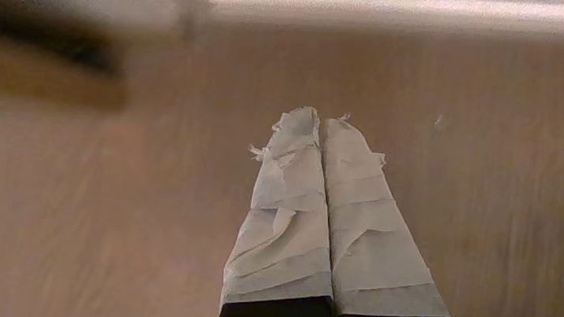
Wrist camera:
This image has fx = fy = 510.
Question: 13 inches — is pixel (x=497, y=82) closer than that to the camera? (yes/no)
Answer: No

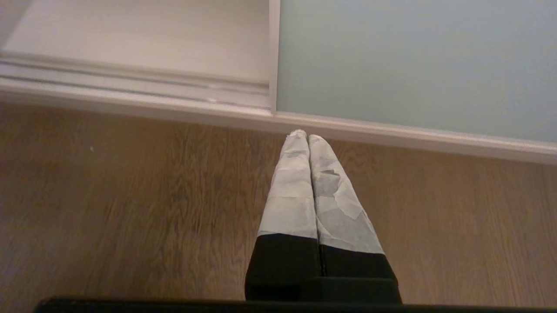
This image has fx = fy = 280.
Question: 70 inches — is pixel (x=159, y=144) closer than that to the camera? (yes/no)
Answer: Yes

